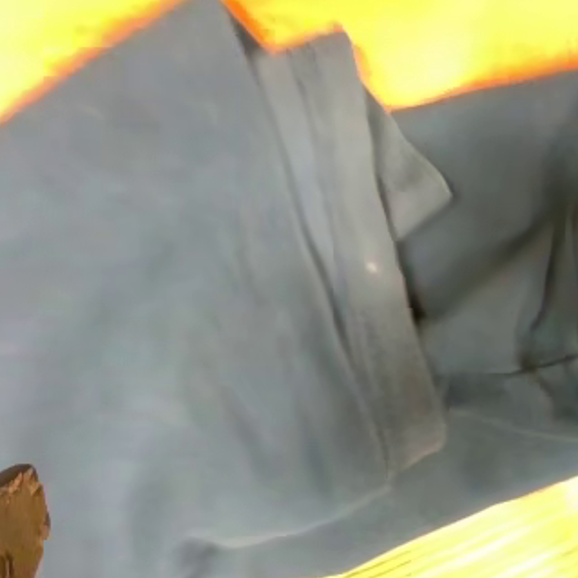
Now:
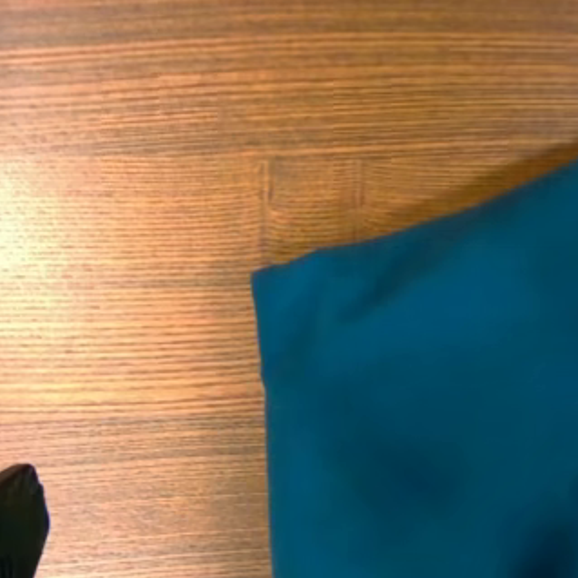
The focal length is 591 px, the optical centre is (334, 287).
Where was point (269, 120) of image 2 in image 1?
out of view
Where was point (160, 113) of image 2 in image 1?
out of view
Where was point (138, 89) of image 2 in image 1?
out of view
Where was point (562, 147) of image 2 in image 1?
[85, 44]
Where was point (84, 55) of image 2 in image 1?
out of view
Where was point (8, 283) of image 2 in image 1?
out of view
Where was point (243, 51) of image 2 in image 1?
out of view
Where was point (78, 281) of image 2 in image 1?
out of view
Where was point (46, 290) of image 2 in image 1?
out of view
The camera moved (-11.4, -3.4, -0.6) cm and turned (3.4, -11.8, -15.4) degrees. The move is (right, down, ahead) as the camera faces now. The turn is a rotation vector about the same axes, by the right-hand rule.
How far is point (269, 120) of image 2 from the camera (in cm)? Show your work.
Same point in image 1: out of view, so can't triangulate
Estimated depth ~ 22.8 cm
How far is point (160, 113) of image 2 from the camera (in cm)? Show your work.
Same point in image 1: out of view, so can't triangulate
Estimated depth ~ 22.4 cm
